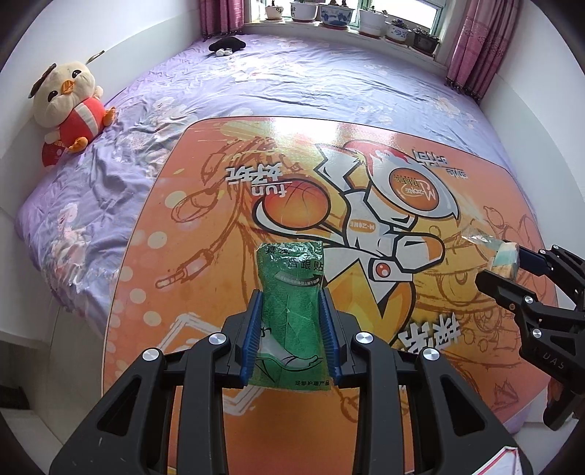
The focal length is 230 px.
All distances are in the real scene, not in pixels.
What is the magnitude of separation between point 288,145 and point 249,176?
63 millimetres

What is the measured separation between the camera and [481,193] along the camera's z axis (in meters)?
0.224

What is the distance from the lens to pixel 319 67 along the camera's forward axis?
0.902 meters

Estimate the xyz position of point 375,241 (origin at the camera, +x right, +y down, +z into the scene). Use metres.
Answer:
(0.070, 0.001, 0.180)

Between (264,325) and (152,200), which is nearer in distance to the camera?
(264,325)

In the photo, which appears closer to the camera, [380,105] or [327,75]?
[380,105]

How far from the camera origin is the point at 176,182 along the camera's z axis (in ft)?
0.673

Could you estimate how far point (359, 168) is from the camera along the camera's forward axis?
0.222 metres

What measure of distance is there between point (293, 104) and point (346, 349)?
0.820m

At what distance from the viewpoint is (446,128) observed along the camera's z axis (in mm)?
753

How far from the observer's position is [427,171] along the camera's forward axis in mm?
230

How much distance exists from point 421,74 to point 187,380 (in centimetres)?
172.6

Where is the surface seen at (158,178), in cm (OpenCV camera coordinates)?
(-14.6, -6.9, 20.9)

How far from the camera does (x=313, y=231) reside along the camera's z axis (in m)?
0.183

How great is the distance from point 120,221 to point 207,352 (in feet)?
1.867

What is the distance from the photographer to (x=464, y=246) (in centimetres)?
18.2

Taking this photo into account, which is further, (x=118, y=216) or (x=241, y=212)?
(x=118, y=216)

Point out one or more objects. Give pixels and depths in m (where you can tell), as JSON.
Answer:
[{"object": "purple flowered sheet", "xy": [328, 80], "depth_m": 0.829}, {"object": "green packet", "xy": [291, 288], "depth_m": 0.119}, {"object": "plush duck", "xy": [68, 104]}, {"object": "orange cartoon tabletop", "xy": [205, 226], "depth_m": 0.181}]
